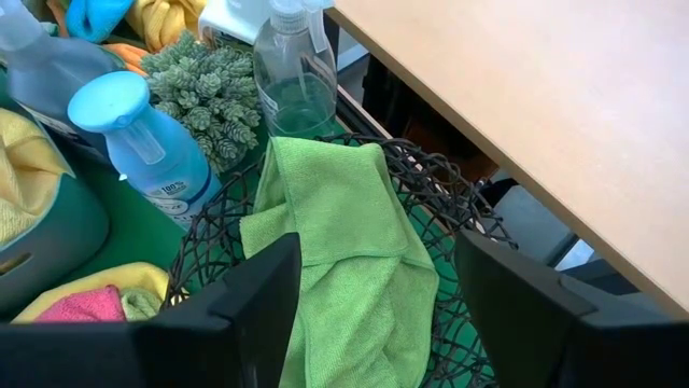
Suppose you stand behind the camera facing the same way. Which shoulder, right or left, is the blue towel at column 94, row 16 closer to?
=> left
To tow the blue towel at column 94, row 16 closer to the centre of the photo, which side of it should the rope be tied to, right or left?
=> right
